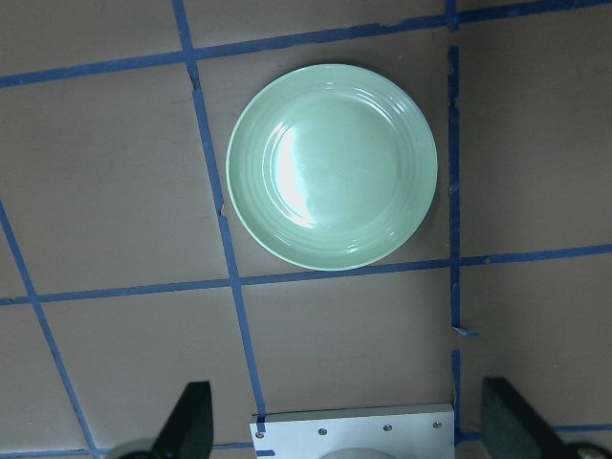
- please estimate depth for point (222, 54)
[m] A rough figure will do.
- Roughly 0.41 meters
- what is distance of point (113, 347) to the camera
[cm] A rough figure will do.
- Roughly 54 centimeters
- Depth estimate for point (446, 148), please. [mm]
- Roughly 430 millimeters
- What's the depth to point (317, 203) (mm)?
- Roughly 452 millimeters
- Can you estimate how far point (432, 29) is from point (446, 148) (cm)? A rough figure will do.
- Roughly 11 centimeters
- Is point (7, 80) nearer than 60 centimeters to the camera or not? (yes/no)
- Yes
